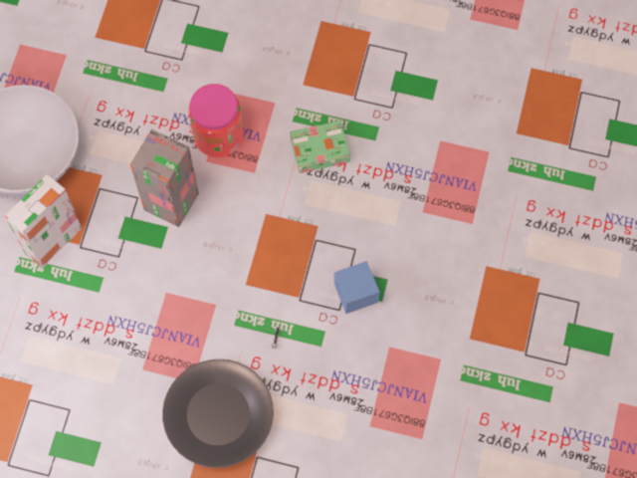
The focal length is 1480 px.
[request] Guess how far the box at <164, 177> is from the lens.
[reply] It's 2.30 m away.
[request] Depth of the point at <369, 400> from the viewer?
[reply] It's roughly 2.37 m from the lens.
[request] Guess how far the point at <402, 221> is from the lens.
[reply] Close to 2.48 m.
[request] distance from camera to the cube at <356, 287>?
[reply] Looks like 2.38 m.
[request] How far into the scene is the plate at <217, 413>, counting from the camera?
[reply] Roughly 2.36 m from the viewpoint.
